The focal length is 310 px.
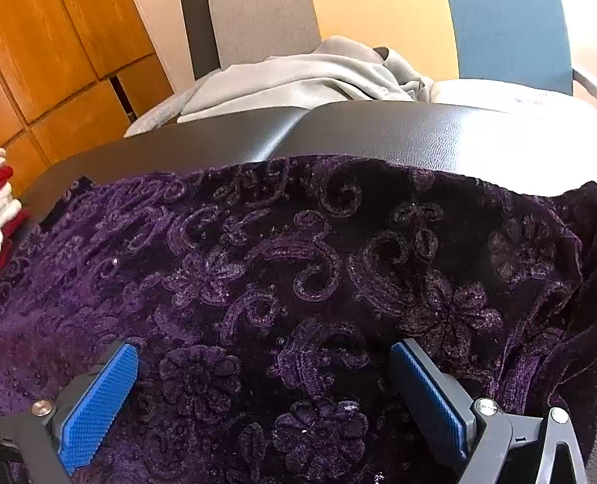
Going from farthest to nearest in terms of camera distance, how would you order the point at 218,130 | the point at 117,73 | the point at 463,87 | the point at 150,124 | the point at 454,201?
the point at 117,73
the point at 150,124
the point at 463,87
the point at 218,130
the point at 454,201

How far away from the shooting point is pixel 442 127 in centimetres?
27.4

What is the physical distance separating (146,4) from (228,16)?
0.652m

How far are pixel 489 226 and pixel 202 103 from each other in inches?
31.14

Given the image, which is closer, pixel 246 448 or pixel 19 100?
pixel 246 448

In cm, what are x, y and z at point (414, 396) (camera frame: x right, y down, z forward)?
(4.0, 5.0, 8.7)

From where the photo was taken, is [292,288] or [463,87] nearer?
[292,288]

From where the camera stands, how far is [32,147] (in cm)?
74.0

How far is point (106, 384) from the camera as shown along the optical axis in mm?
72

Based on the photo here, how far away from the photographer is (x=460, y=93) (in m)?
0.542

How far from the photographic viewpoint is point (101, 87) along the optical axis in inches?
38.04

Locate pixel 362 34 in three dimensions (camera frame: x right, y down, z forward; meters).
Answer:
(0.195, -0.574, 0.695)

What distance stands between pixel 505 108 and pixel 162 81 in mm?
1449

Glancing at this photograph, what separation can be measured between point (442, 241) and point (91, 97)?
4.403 feet

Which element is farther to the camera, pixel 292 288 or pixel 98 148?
pixel 98 148

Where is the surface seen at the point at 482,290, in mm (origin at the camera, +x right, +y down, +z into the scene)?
(74, 18, 106)

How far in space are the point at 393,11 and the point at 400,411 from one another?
885 millimetres

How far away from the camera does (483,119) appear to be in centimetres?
27.4

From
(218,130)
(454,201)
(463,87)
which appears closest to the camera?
(454,201)

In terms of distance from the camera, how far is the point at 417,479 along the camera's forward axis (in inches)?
2.99

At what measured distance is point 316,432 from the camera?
97 millimetres

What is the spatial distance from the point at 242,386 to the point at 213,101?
76.4 cm

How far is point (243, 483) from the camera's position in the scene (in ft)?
0.285
